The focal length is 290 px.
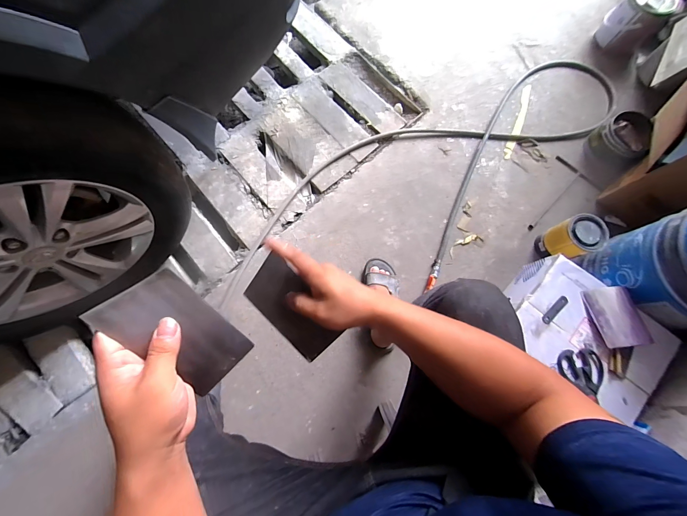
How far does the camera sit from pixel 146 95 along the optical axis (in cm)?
48.0

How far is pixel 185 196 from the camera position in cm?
74.5

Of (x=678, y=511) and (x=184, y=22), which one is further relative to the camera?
(x=184, y=22)

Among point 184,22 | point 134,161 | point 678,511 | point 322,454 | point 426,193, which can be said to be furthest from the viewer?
point 426,193

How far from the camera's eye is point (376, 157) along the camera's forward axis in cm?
101.5

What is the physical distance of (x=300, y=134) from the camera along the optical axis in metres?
1.041

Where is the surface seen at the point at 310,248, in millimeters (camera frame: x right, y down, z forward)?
(-106, -30, 936)

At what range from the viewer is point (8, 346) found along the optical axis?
0.852 metres

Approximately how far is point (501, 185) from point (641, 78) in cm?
75.3

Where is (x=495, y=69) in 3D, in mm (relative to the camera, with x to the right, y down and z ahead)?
(590, -731, 1127)

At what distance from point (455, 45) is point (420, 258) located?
88.2 centimetres

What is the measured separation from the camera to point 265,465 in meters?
0.454

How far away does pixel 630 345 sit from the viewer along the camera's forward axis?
0.676 metres

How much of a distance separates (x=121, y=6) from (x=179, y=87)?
0.145 meters

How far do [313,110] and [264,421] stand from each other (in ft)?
3.351

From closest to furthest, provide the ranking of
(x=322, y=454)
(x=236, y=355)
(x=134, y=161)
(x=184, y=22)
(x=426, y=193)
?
(x=236, y=355)
(x=184, y=22)
(x=134, y=161)
(x=322, y=454)
(x=426, y=193)

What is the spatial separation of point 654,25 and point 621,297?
1.205m

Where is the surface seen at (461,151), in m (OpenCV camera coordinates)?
(0.414, -0.373, 1.022)

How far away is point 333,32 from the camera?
3.744ft

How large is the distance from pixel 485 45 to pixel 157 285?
1430 mm

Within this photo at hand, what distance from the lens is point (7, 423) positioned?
2.796ft

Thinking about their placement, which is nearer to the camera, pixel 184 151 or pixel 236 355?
pixel 236 355

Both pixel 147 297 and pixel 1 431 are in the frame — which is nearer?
pixel 147 297
